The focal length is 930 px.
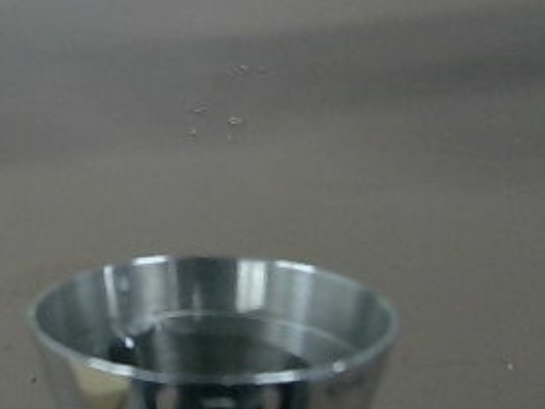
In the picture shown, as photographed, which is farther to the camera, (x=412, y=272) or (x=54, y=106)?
(x=54, y=106)

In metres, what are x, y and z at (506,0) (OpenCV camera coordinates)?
(0.144, -0.127, 0.600)

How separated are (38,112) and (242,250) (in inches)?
6.66

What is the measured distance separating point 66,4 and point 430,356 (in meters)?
0.378

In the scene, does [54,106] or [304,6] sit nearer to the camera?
[54,106]

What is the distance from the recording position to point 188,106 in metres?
0.514

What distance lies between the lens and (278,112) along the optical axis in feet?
1.660

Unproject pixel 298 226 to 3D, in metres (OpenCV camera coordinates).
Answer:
(0.011, 0.010, 0.430)

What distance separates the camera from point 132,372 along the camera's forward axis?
10.0 cm

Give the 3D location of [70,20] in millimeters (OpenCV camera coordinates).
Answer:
(-134, -123, 604)

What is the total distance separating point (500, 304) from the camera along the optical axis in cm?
39.0

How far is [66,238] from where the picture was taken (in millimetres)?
426

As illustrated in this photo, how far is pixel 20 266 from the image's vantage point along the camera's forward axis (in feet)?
1.348

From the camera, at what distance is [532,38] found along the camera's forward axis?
1.843 ft

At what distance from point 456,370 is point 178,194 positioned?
0.158 m

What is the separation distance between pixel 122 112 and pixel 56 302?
401 mm

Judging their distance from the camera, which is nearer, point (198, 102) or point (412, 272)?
point (412, 272)

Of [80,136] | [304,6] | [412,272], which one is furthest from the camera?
[304,6]

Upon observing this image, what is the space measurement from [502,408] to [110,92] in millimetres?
285

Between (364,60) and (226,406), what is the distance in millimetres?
462

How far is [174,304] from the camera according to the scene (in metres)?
0.135

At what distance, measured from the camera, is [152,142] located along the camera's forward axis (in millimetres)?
487

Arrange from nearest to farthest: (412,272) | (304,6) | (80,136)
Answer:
1. (412,272)
2. (80,136)
3. (304,6)
